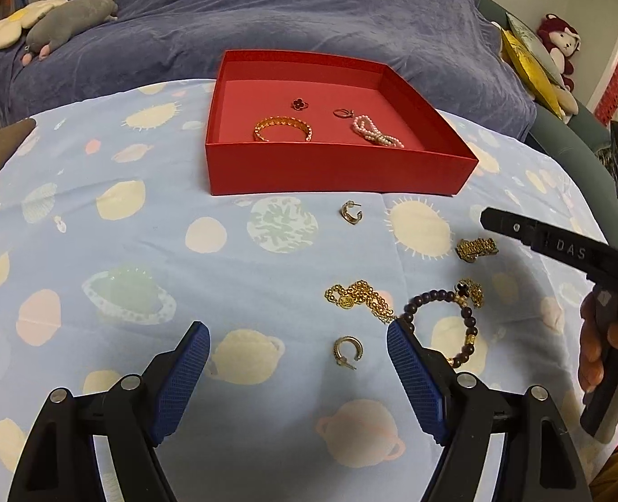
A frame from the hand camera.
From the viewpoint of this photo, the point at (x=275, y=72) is 332 mm away.
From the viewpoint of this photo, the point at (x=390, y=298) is 183 mm away.
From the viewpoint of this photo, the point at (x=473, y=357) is 165 mm away.
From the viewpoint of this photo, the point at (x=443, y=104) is 767 mm away.
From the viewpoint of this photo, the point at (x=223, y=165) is 183 mm away.
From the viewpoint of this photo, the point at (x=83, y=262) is 150 mm away.
